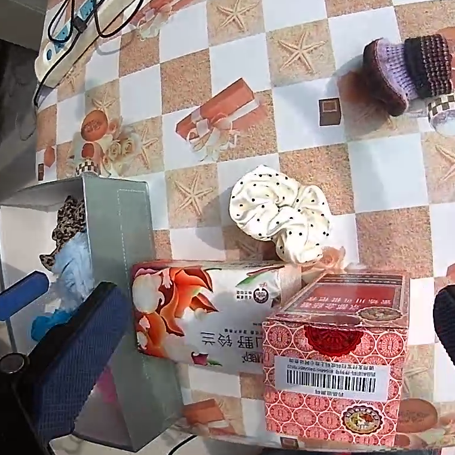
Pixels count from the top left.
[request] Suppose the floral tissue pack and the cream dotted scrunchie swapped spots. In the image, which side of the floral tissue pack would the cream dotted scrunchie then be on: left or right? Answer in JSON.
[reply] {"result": "left"}
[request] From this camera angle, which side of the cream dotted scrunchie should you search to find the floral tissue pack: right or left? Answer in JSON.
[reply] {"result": "left"}
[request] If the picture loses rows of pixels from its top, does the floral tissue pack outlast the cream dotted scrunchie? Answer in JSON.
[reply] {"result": "yes"}
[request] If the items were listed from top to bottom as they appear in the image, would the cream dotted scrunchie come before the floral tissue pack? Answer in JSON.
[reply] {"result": "yes"}
